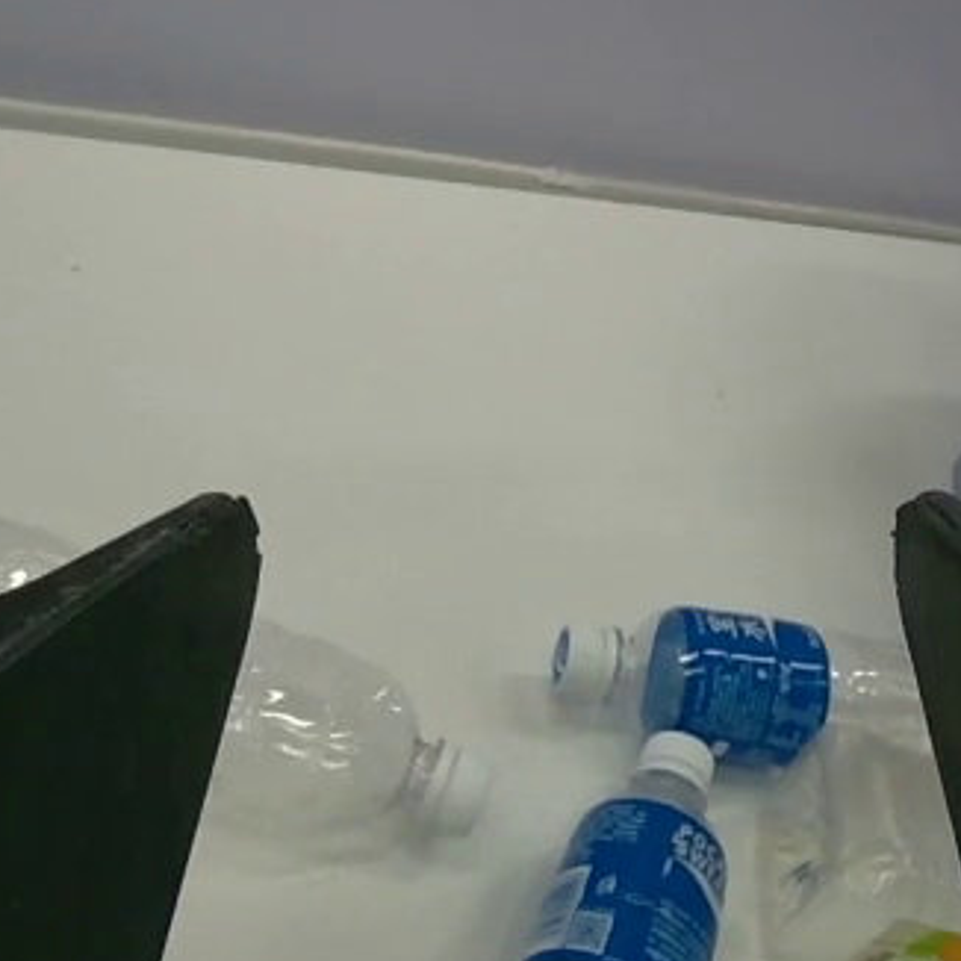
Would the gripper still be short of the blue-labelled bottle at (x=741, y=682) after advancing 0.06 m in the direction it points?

yep

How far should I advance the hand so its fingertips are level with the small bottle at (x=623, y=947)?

Approx. 11 mm.

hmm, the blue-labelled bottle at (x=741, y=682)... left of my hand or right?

For the blue-labelled bottle at (x=741, y=682), it's right.

